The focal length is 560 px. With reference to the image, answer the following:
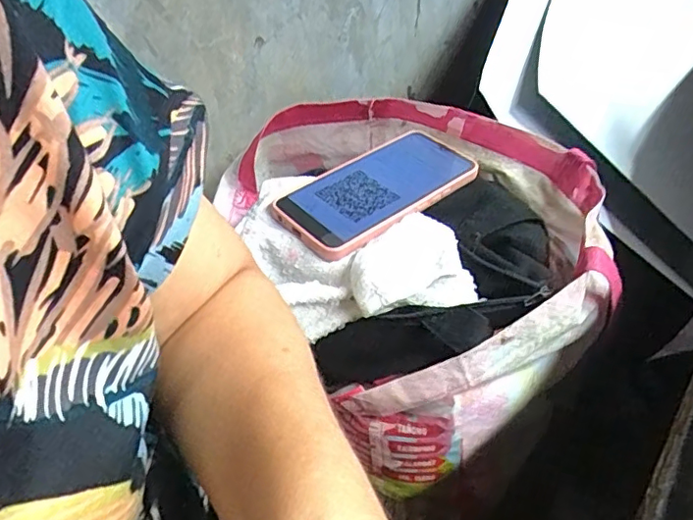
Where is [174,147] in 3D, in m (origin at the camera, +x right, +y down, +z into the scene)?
(-0.069, -0.045, 0.221)

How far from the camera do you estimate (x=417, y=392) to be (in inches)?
13.96

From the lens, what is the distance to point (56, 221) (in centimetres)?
18.1

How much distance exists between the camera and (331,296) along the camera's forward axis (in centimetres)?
37.9

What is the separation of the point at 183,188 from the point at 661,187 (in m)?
1.12

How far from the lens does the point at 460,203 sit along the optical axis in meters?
0.44

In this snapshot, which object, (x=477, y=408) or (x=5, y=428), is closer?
(x=5, y=428)

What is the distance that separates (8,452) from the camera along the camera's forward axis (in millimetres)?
169

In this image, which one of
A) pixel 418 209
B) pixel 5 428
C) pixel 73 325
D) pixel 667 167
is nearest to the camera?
pixel 5 428

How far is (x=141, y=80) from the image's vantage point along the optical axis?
21.7 cm

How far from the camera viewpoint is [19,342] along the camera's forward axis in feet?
0.59

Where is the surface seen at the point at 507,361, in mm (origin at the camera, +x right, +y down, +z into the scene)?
(106, 67, 364)

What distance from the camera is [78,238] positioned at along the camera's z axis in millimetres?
185

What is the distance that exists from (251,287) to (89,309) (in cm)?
10.4

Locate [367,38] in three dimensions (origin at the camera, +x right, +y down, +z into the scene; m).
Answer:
(0.029, -0.305, 0.764)

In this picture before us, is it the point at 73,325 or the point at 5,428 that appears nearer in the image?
the point at 5,428

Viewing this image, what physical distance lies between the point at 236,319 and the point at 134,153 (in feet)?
0.31

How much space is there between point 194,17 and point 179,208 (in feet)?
1.28

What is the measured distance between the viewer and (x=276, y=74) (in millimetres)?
642

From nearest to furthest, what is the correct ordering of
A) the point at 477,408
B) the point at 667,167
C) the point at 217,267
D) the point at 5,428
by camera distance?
1. the point at 5,428
2. the point at 217,267
3. the point at 477,408
4. the point at 667,167

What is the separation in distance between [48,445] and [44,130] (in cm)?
10.2

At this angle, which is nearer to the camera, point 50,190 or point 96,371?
point 50,190

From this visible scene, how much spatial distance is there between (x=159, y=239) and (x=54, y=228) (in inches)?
1.77
